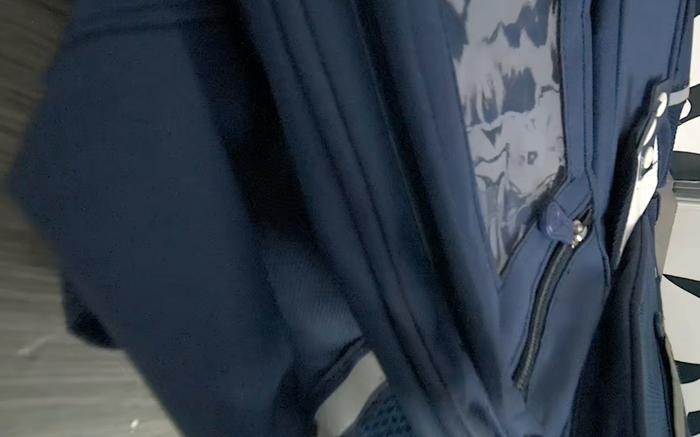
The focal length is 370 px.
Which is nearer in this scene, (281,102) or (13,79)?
(281,102)

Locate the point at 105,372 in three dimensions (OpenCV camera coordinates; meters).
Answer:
(-0.070, 0.043, 0.127)

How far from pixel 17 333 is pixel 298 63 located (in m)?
0.103

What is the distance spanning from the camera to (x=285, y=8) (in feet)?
0.220

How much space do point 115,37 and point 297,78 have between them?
0.091ft

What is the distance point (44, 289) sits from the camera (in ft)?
0.389

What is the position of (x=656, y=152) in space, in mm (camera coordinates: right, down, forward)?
(190, -40, 200)

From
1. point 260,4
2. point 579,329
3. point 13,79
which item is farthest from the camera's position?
point 579,329

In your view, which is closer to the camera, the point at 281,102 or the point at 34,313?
the point at 281,102

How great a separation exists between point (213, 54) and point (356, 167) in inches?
1.22

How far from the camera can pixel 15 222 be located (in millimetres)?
115

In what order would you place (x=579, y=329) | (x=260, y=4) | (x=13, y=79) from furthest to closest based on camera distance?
(x=579, y=329), (x=13, y=79), (x=260, y=4)

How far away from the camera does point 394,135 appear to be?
7.5 cm

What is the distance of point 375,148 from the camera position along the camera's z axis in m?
0.074

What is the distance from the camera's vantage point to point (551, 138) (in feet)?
0.428

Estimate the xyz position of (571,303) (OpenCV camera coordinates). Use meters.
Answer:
(0.100, 0.036, 0.149)

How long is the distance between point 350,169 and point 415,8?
29mm

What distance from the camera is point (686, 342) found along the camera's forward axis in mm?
540

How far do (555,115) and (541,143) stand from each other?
14 millimetres

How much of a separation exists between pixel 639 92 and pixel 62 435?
27.4 centimetres

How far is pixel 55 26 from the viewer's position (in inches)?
4.55

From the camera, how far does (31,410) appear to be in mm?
119

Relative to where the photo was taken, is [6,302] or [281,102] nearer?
[281,102]
